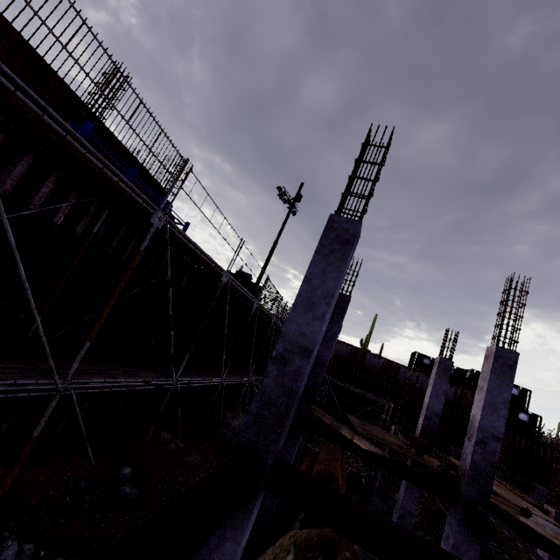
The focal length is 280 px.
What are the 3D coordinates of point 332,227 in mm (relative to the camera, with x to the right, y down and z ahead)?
(959, -943, 5070)

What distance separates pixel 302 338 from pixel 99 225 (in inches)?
219

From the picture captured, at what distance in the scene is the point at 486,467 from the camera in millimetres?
7461

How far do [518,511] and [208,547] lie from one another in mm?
9443

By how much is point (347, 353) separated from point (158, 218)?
106ft

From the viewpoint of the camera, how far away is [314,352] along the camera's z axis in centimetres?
460

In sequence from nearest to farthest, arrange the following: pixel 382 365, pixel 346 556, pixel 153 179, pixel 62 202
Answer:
pixel 346 556 < pixel 62 202 < pixel 153 179 < pixel 382 365

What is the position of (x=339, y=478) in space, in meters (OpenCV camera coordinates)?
(2.71, 8.97, 12.67)

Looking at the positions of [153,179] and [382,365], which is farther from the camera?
[382,365]

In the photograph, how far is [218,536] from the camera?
12.8ft

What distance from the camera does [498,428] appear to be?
768 cm

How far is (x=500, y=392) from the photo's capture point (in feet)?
26.0

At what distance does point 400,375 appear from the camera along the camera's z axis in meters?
32.8

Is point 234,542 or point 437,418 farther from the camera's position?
point 437,418

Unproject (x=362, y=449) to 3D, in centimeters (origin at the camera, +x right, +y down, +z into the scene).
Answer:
(247, 506, 838)

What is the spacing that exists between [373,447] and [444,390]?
6.20m

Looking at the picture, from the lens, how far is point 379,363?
3172 centimetres

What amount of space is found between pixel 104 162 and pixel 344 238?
14.3 feet

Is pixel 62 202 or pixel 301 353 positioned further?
pixel 62 202

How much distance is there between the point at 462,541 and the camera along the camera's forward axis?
23.3 feet

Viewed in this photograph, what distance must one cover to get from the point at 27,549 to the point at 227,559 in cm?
358

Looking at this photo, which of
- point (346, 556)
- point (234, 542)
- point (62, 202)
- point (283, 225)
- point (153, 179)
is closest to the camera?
point (234, 542)

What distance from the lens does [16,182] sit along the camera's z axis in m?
5.09
